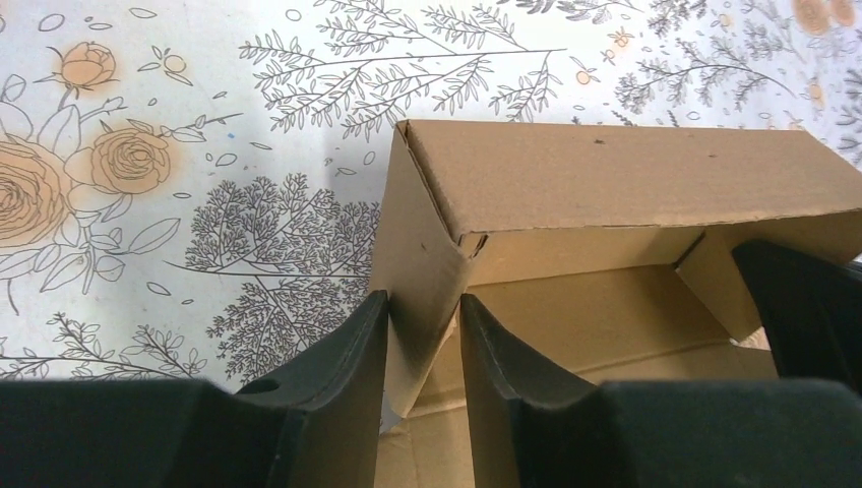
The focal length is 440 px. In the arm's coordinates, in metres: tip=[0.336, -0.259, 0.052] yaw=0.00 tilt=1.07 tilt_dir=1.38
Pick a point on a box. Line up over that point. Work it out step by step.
Box: pixel (578, 221)
Going straight down, the gripper lands at: (392, 307)
Gap right in the picture ≈ 0.022 m
Gap up in the picture ≈ 0.019 m
Picture right, in the arm's axes = (cos(yaw), sin(yaw)) = (cos(0.00), sin(0.00)) = (1.000, 0.000)
Picture up, in the arm's axes = (-sin(yaw), cos(yaw)) = (0.000, 1.000)
Move = gap right × picture right + gap up × picture up = 0.022 × (1.000, 0.000) + 0.019 × (0.000, 1.000) = (0.022, 0.019) m
Goal = tip + move = (0.336, -0.259) + (0.022, 0.019) = (0.358, -0.240) m
Length of the move = √(0.022² + 0.019²) = 0.029 m
Already lined up (within 0.02 m)? 0.029 ≥ 0.02, so no
